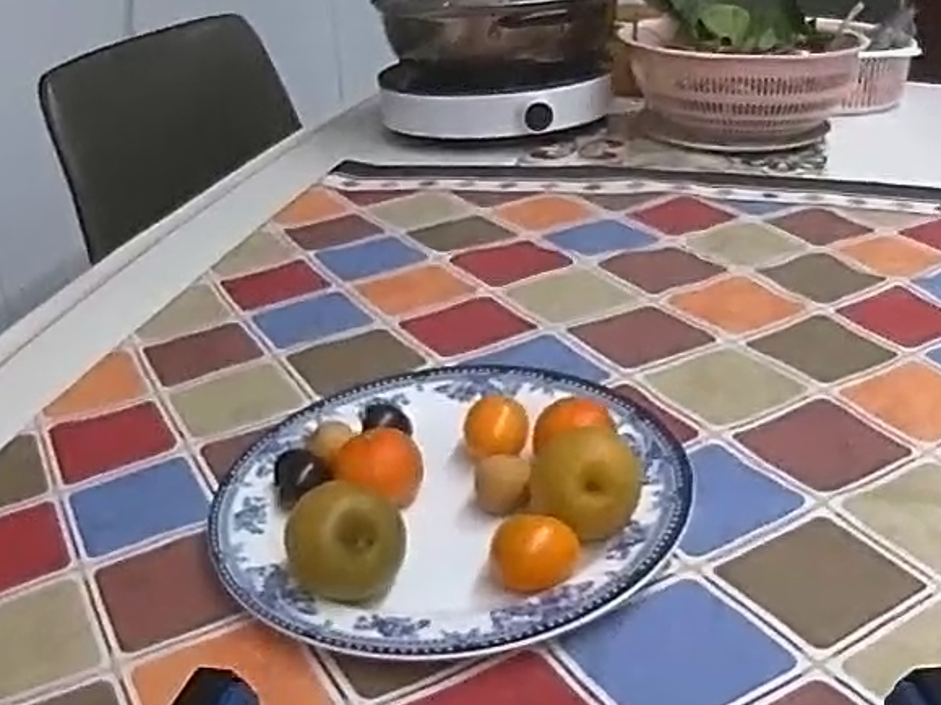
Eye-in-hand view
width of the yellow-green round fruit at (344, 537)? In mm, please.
That'd be about 48 mm.
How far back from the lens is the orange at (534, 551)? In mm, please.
Depth: 388 mm.
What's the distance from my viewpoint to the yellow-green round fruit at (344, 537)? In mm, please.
Around 377 mm.
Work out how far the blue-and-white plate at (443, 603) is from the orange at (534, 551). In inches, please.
About 1.7 in apart.
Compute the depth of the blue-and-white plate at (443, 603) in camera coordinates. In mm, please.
Approximately 391 mm.
